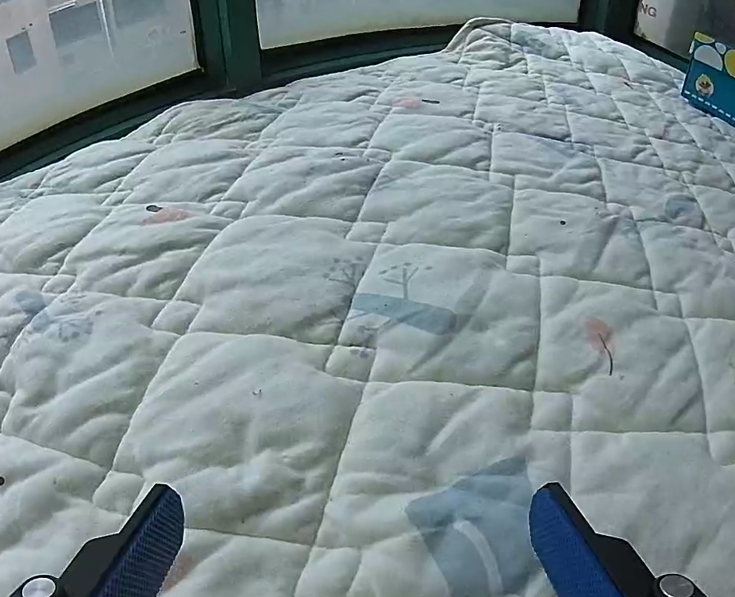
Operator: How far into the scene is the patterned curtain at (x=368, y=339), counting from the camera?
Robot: I don't see the patterned curtain anywhere in the frame.
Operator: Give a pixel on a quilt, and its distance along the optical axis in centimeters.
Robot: (x=432, y=326), 18.5 cm
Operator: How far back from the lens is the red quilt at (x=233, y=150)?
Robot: I can't spot any red quilt.
